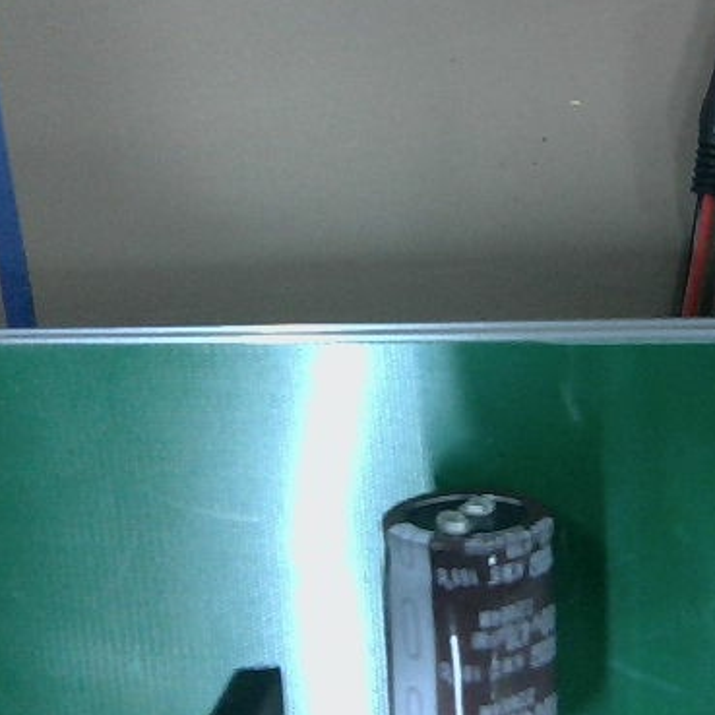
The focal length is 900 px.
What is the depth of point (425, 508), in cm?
16.8
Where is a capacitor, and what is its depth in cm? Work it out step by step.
Position in the image: (469, 557)
Opposite edges: (388, 655), (555, 652)
Size in the image = sqrt((555 - 388)^2 + (655 - 652)^2) = 167 px
Physical size ≈ 3.0 cm
Distance from the camera = focal length * physical size / size in the image = 900 * 3.0 / 167 = 16.2 cm
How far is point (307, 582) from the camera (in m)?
0.187
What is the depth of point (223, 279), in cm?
25.2
